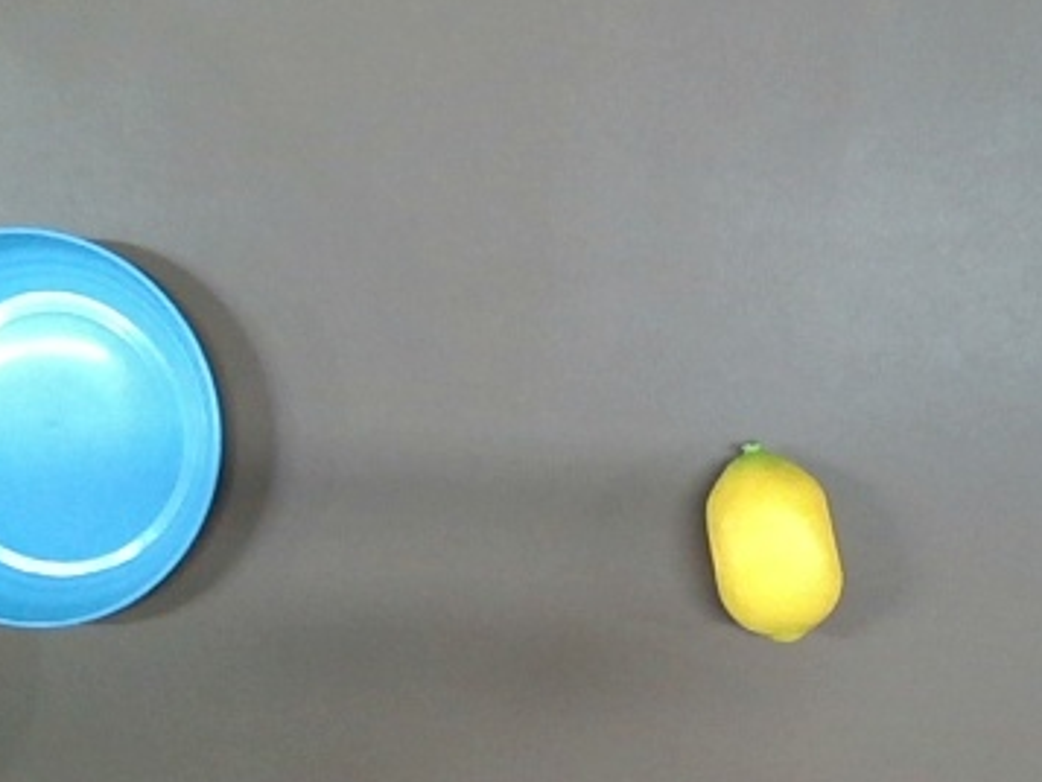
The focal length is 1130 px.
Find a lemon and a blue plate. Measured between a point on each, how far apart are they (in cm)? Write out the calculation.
Lemon: pixel (769, 506), depth ≈ 49.8 cm
Blue plate: pixel (27, 404), depth ≈ 56.5 cm
Offset across the image ≈ 37.1 cm
Depth offset = 56.5 - 49.8 = 6.7 cm
Distance = √(offset across the image² + depth offset²) = √(37.1² + 6.7²) = 37.7 cm
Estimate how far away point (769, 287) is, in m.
0.547
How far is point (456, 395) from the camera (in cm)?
56.1
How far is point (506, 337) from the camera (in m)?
0.557
